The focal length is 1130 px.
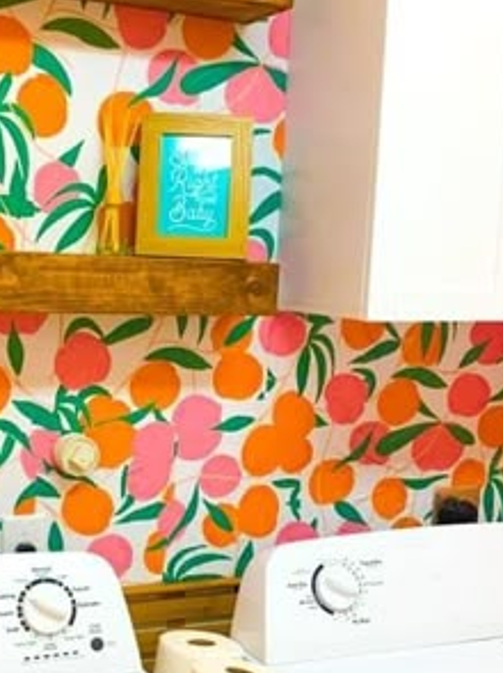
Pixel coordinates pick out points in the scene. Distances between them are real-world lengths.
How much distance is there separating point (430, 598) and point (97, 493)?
603 mm

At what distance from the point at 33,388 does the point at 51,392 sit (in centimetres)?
3

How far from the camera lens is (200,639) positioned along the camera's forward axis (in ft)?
5.84

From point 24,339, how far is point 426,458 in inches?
33.5

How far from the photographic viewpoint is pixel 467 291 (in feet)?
5.99

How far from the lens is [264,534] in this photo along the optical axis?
206cm

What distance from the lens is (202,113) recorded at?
6.18 ft

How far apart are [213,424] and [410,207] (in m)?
0.53

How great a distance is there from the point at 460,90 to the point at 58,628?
102cm

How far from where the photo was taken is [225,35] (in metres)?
1.94

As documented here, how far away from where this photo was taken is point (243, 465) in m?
2.03

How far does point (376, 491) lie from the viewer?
2.17 m

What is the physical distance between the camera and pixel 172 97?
6.25 feet

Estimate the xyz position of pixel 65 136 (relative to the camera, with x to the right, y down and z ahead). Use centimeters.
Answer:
(-30, -32, 182)

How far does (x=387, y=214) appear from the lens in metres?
1.74

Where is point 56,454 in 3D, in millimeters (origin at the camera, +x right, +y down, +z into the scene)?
(-327, 196, 1858)

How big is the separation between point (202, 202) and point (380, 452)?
0.65m

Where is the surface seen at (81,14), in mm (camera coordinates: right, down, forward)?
(-272, -508, 1822)
